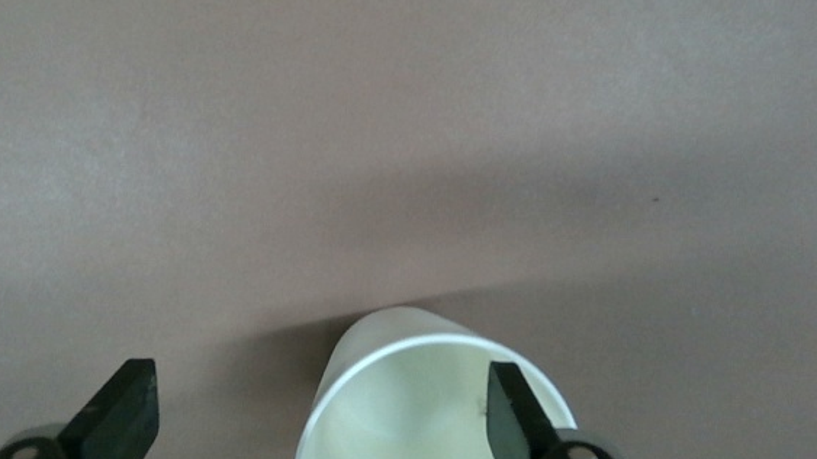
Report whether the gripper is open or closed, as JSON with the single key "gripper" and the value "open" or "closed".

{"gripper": "open"}

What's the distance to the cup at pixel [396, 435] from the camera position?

0.218 m

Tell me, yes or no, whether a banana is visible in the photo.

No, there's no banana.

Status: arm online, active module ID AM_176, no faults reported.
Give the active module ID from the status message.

AM_176

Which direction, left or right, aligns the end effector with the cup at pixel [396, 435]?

right

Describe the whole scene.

A white cup with its open rim facing the camera is at the bottom of the view, on a plain brownish-grey surface. Two dark gripper fingers reach in from the bottom edge, one at the left and one overlapping the cup's opening. Soft shadows fall across the otherwise mostly empty surface.

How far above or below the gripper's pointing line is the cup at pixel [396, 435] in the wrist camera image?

down: 0.041 m

